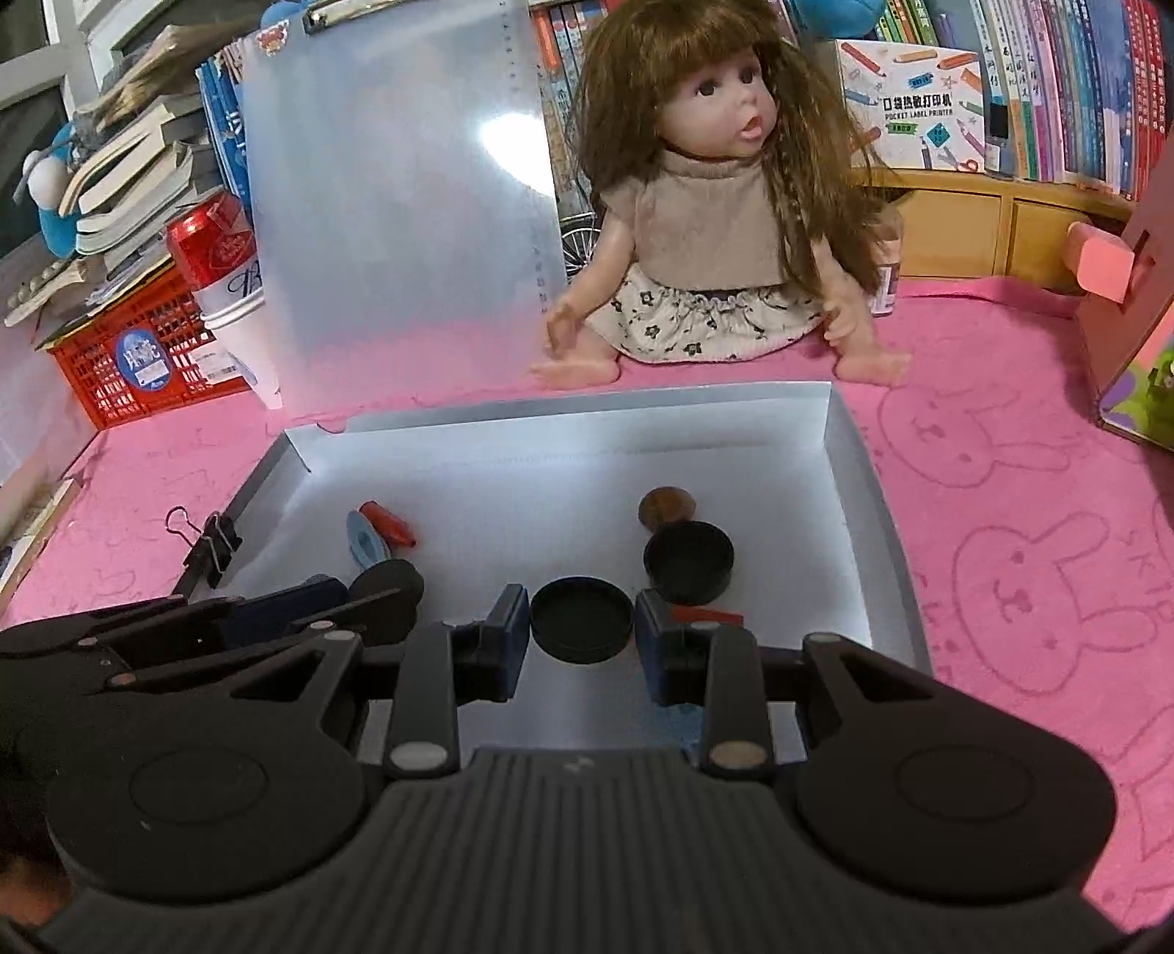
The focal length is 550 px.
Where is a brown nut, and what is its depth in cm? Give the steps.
Location: (666, 505)
Edge pixels: (638, 515), (692, 497)
Span in pixels = √((692 − 638)² + (515 − 497)²) = 57 px
True span ≈ 2.3 cm
Depth = focal length × true span / span in pixels = 550 × 2.3 / 57 = 22.2 cm
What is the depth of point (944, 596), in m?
0.17
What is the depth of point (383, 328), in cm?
35.1
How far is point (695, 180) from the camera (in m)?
0.27
